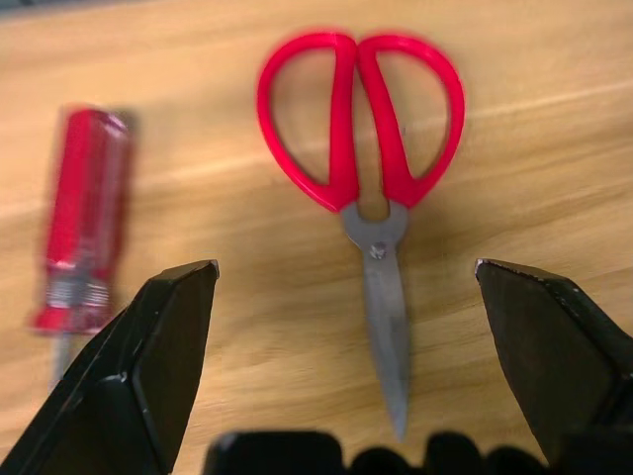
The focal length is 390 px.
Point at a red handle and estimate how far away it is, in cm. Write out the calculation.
Location: (334, 195)
Edge pixels: (259, 122), (351, 121)
Span in pixels = sqrt((351 - 259)**2 + (122 - 121)**2) = 92 px
True span ~ 4.0 cm
Depth = focal length * true span / span in pixels = 390 * 4.0 / 92 = 17.0 cm
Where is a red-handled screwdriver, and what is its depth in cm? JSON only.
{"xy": [86, 222], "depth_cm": 14.9}
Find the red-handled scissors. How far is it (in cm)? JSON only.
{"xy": [377, 239], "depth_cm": 15.5}
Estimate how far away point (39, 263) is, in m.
0.161
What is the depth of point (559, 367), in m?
0.072
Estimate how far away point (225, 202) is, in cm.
16.7
